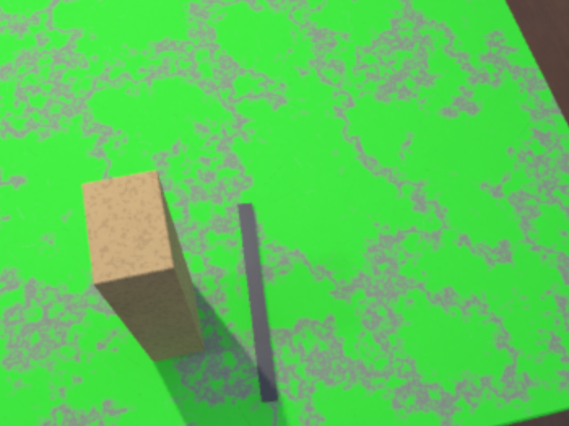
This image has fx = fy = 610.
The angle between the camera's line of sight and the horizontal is 64 degrees.
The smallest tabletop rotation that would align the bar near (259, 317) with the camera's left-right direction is 82 degrees.
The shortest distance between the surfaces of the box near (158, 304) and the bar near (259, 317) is 5 centimetres.
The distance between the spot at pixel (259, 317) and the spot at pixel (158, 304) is 18 centimetres.
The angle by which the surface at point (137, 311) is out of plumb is 0 degrees.
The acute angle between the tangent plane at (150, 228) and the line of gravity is 90 degrees.
